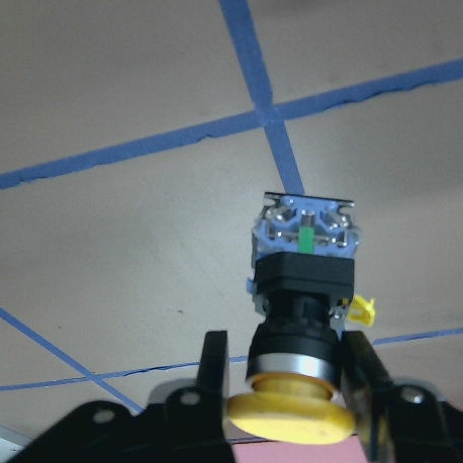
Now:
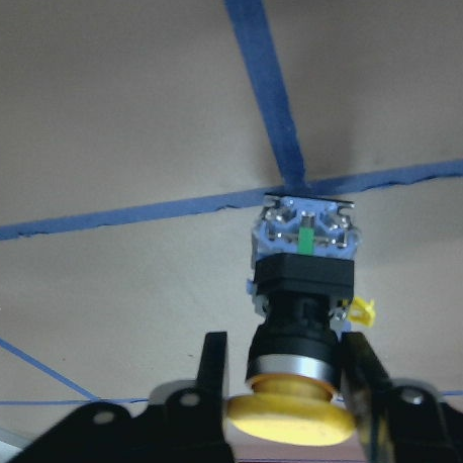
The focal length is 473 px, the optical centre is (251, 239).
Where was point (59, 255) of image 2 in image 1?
[56, 202]
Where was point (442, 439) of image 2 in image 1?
on the gripper
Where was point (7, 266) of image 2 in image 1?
[7, 218]
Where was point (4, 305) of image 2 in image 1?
[3, 266]
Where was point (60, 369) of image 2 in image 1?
[55, 340]
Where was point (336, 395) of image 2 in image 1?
moved
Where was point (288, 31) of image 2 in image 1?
out of view
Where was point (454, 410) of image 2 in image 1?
on the gripper
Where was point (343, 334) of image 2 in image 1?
on the gripper
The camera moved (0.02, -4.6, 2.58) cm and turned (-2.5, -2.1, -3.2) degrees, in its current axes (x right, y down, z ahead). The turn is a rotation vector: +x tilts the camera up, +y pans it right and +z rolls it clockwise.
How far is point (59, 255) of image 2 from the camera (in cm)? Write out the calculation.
Same point in image 1: (56, 202)
Lens distortion: small
With the camera's turn undone = (56, 202) rotated by (2.5, 2.1, 3.2) degrees = (78, 172)
Shift in y = 172 - 255 = -83 px
Pixels from centre = 172 - 239 = -67 px
Depth = (focal length · move down - pixels from centre · move ahead) / shift = (473 · (-4.6) - (-67) · 2.58) / (-83) = (-2175.8 - (-172.86)) / (-83) = -2002.94 / (-83) = 24.1 cm
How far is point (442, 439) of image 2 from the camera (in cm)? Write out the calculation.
Same point in image 1: it moves with the camera, so can't triangulate
Depth by eye ≈ 8.8 cm
